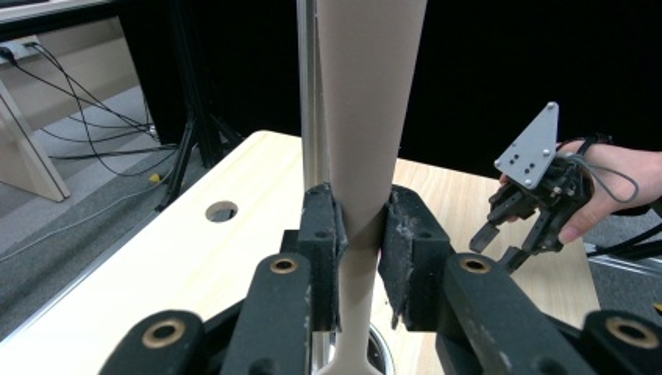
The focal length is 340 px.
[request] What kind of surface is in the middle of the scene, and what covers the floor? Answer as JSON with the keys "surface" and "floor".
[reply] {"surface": "light wooden tabletop", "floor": "grey carpet"}
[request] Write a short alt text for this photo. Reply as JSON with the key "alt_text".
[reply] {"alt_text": "Black gripper jaws closed around a long pale object above a light wooden table, with a hand holding another small gripper at the right"}
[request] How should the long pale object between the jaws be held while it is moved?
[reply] Firmly and evenly from both sides
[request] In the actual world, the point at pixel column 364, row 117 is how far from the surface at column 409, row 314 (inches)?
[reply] The real-world distance between the point at pixel column 364, row 117 and the surface at column 409, row 314 is approximately 1.9 in.
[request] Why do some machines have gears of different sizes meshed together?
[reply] Gears of different sizes change the speed and turning force passed from one shaft to another.
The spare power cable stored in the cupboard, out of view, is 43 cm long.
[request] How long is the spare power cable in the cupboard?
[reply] 43 cm
